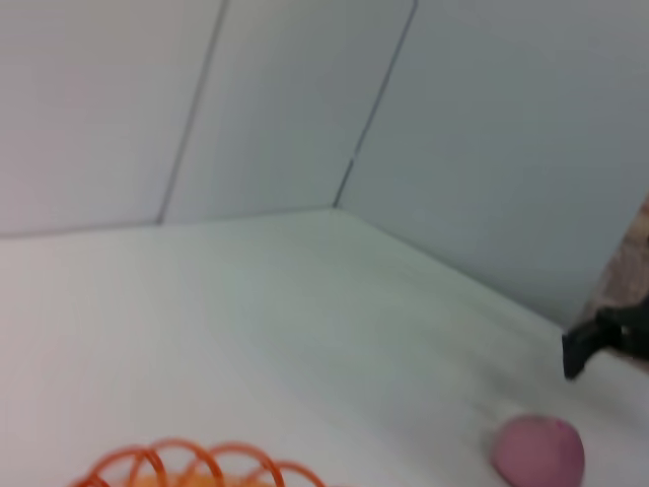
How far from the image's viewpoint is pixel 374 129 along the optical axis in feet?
3.088

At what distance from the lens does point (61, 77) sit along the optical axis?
17.97 inches

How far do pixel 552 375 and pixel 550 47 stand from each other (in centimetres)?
43.4

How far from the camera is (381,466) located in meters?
0.413

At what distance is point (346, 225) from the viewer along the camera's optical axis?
2.970 feet

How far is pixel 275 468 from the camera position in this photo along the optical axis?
14.15 inches

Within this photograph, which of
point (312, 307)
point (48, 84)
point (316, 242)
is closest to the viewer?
point (48, 84)

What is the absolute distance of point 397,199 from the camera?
94.2cm

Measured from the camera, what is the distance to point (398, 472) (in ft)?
1.357

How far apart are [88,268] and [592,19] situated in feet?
2.244

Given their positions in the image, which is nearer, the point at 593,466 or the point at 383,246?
the point at 593,466

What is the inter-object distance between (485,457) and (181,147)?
1.268 ft

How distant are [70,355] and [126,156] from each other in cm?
21.0

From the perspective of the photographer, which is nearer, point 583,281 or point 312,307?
point 312,307

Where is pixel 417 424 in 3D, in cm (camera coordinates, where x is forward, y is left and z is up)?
(47.5, -7.6, -13.7)

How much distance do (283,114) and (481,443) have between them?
0.426 metres

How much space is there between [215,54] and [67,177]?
0.180m

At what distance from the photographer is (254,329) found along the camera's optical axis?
0.513 m

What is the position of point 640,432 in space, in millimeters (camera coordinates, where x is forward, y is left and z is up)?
(616, -319, -185)

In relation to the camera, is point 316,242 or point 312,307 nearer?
point 312,307

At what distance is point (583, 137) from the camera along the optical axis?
817mm

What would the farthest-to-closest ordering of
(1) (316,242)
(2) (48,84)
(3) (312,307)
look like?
1. (1) (316,242)
2. (3) (312,307)
3. (2) (48,84)

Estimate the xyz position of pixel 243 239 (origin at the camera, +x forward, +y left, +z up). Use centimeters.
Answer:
(69.1, 8.3, 0.7)
